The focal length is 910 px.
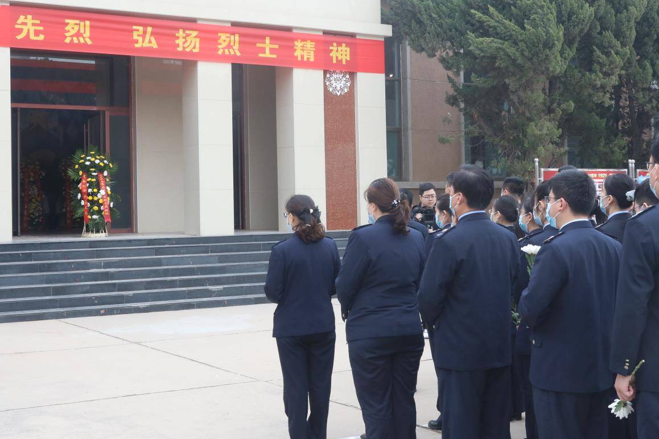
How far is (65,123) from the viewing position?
1722 centimetres

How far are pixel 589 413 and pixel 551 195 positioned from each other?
98 centimetres

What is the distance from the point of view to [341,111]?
16.9m

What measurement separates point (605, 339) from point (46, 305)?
9194 mm

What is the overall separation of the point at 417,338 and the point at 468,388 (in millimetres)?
683

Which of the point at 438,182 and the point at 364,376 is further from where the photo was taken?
the point at 438,182

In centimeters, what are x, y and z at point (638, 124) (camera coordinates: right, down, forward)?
(614, -188, 1813)

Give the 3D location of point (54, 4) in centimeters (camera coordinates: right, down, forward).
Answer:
(-428, -335, 1403)

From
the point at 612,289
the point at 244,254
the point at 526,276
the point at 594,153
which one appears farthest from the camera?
the point at 594,153

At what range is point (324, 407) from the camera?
5545mm

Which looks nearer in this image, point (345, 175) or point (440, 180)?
point (345, 175)

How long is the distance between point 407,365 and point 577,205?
1401mm

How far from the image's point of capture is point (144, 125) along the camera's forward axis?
17.5 meters

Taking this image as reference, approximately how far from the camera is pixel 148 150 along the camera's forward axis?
57.7 ft

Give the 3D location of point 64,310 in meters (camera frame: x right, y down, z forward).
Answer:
(-3.39, 1.16, 11.64)

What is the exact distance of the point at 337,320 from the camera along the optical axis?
446 inches

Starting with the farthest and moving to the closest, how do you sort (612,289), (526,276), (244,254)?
(244,254) → (526,276) → (612,289)

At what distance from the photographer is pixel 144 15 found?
14896mm

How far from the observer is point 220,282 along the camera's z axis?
44.2ft

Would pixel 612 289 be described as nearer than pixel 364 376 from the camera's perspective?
Yes

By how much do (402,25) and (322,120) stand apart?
8.48 ft

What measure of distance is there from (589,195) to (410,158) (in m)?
16.2

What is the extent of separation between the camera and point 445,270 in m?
4.41
